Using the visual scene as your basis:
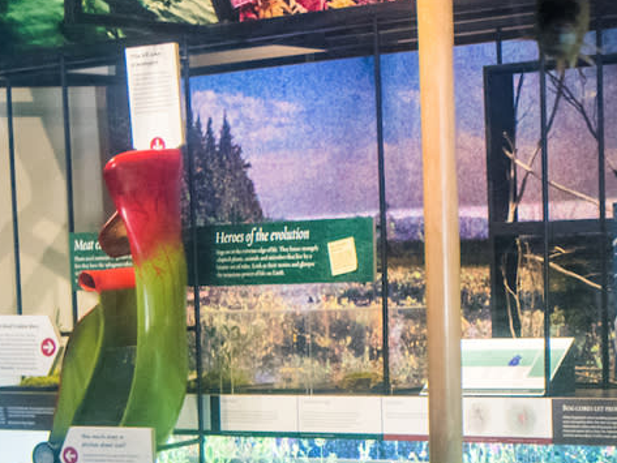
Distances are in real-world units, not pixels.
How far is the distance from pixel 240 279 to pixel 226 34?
84 centimetres

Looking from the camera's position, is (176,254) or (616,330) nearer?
(616,330)

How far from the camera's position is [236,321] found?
4.57 metres

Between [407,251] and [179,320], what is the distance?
3.02ft

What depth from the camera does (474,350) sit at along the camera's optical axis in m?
3.87

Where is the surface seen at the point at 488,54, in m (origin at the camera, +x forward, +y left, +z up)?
(4.69, -0.59, 0.58)

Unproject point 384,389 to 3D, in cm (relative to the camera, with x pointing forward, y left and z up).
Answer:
(426, -23, -46)

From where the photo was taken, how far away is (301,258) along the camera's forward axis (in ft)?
12.9

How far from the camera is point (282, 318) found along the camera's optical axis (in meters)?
4.52

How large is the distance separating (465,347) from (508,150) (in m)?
0.80

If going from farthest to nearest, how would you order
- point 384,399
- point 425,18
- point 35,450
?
1. point 35,450
2. point 384,399
3. point 425,18

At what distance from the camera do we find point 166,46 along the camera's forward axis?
3.87 metres

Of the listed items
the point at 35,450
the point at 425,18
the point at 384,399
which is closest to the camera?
the point at 425,18

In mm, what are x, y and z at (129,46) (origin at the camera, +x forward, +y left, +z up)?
(4395, 504, 542)

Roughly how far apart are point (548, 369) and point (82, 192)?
3003mm

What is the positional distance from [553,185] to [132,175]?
125 cm

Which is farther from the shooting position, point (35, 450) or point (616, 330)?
point (35, 450)

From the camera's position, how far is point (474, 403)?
3.71 metres

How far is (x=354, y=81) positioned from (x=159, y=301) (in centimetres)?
120

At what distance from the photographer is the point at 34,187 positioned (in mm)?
6362

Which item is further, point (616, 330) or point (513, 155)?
point (513, 155)

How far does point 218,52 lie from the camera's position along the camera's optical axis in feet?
17.2

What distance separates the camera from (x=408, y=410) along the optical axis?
158 inches
